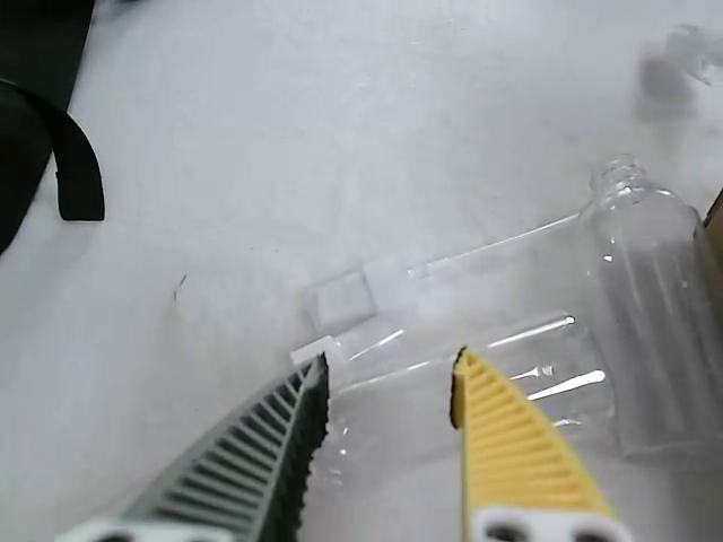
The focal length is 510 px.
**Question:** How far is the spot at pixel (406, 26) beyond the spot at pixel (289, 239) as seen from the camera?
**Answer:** 6.8 cm farther.

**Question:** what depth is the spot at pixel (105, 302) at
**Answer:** It's about 23.7 cm away.

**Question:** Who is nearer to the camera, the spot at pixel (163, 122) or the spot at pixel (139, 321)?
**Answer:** The closer one is the spot at pixel (139, 321).

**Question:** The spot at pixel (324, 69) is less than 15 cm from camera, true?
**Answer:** no

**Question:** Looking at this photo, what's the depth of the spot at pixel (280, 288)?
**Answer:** The camera is 22.7 cm from the spot at pixel (280, 288).

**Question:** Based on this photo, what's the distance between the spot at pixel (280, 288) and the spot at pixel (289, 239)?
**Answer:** Somewhere around 2.6 cm.

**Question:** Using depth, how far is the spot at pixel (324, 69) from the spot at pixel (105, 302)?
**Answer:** Roughly 17.5 cm in a straight line.

